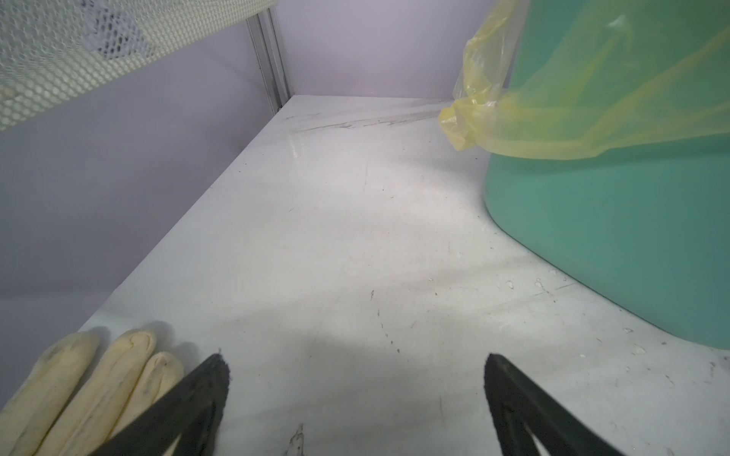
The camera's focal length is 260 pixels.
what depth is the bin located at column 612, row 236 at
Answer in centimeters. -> ~14.1 cm
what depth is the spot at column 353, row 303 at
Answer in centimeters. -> ~18.0 cm
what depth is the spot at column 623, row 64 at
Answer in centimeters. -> ~9.7 cm
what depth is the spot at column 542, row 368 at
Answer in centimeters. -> ~14.4 cm
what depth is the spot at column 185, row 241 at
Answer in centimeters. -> ~23.7 cm
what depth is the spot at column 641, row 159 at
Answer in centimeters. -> ~11.4 cm
